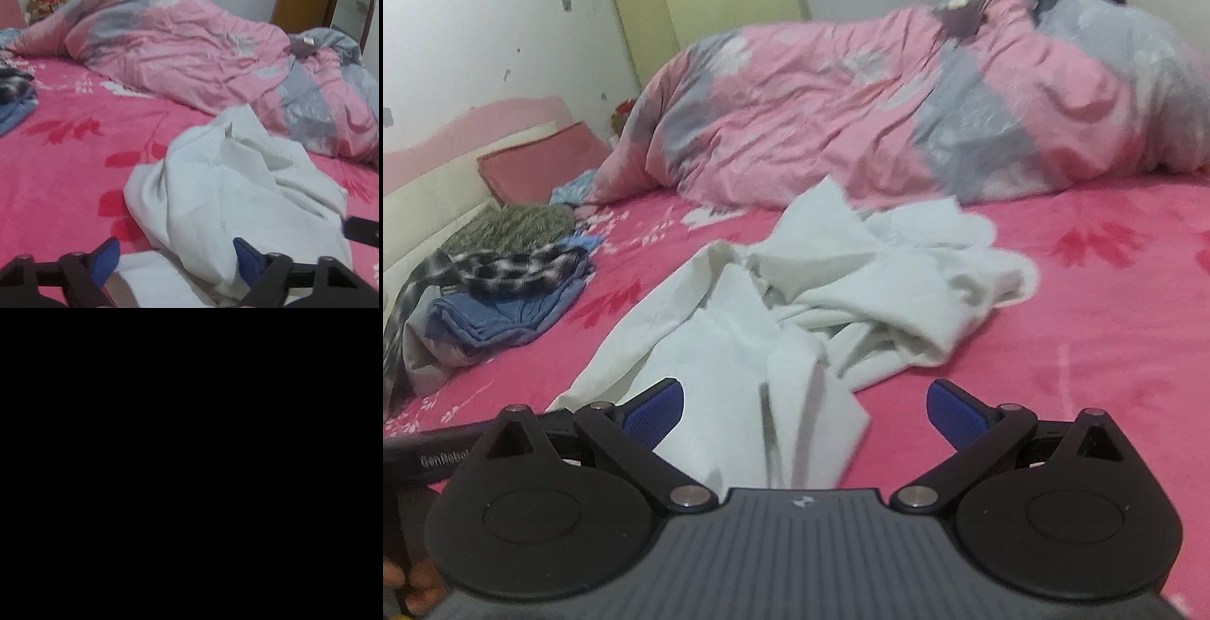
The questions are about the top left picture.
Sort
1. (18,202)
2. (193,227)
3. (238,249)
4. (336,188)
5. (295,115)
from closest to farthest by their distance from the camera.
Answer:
1. (238,249)
2. (193,227)
3. (18,202)
4. (336,188)
5. (295,115)

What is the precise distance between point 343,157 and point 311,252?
0.542 m

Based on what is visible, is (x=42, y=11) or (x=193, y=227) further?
(x=42, y=11)

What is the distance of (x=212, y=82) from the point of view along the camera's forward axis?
0.574 metres

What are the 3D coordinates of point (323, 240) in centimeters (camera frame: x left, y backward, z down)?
(-12.3, -18.4, 7.4)

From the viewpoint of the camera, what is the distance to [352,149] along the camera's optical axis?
55.7 cm

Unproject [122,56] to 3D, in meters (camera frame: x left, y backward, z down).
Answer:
(0.192, -0.654, -0.292)

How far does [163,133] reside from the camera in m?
0.411

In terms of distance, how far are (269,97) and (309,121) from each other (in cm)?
11.4

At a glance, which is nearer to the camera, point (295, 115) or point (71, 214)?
point (71, 214)

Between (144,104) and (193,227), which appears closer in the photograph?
(193,227)

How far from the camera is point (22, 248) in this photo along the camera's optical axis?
0.487 feet

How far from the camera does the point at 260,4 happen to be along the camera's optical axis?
2.077m

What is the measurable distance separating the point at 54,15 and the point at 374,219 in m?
1.148

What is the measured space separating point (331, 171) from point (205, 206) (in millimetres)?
447

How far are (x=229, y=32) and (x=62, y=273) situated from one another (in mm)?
846

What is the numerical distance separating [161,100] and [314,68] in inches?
20.62

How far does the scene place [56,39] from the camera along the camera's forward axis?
2.461 feet

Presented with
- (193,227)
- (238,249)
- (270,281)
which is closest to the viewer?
(270,281)

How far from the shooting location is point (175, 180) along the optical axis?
0.205 meters

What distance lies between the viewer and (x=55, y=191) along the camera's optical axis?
0.715 feet

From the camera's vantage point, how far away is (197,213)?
0.165 meters

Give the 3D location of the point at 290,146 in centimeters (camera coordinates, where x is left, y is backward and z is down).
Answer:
(-19.3, -43.7, -1.8)
